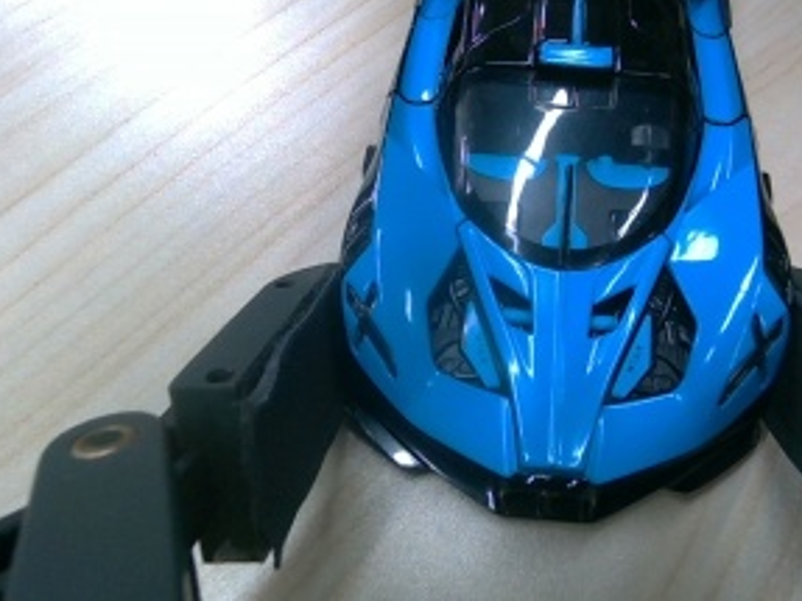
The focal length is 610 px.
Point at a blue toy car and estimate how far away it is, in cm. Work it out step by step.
Location: (565, 258)
Endpoints: (347, 225), (775, 225)
Size in the image = 775 − 347 = 428 px
Physical size ≈ 6.0 cm
Depth = focal length × physical size ÷ size in the image = 610 × 6.0 ÷ 428 = 8.6 cm
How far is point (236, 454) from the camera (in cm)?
6.3
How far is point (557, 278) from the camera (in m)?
0.079
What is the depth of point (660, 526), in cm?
9.5
